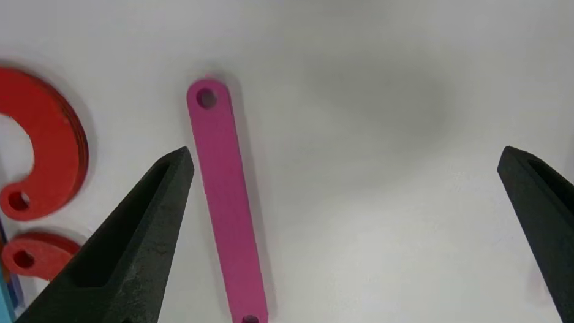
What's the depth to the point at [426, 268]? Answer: 7.7 inches
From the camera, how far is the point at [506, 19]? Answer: 6.6 inches
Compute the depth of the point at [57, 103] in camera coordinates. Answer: 7.1 inches
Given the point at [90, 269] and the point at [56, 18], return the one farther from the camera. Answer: the point at [56, 18]
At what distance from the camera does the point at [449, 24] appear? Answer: 6.7 inches
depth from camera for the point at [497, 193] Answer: 7.3 inches
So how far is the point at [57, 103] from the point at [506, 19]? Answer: 7.9 inches
